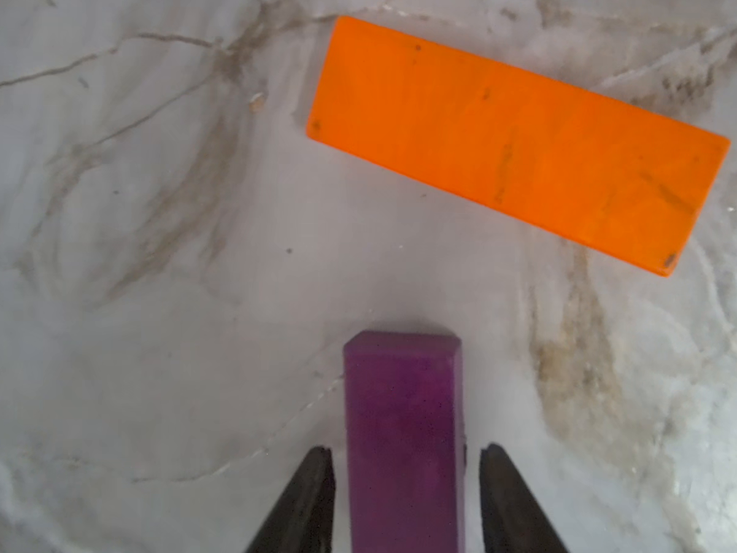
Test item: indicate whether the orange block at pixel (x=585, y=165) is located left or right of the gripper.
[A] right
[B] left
A
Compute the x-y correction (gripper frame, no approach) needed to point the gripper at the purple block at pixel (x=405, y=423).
left by 0.0 in, then up by 0.6 in
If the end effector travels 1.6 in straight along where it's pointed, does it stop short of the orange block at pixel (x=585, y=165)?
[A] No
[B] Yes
A
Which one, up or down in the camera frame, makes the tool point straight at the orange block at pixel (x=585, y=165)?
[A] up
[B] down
A
